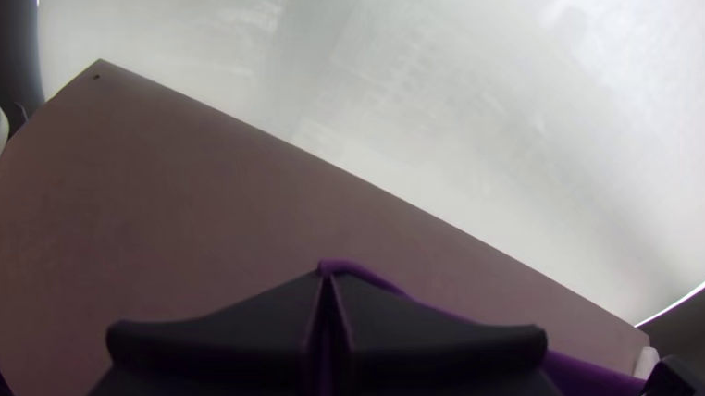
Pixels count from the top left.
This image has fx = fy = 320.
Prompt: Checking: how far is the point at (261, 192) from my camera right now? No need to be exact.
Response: 25 cm

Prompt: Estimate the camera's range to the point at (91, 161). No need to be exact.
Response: 19 cm

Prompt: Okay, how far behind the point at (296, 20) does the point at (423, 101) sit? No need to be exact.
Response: 5 cm

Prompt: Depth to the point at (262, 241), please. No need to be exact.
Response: 22 cm

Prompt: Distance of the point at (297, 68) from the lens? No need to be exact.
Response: 36 cm

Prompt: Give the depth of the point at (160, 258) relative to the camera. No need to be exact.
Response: 18 cm

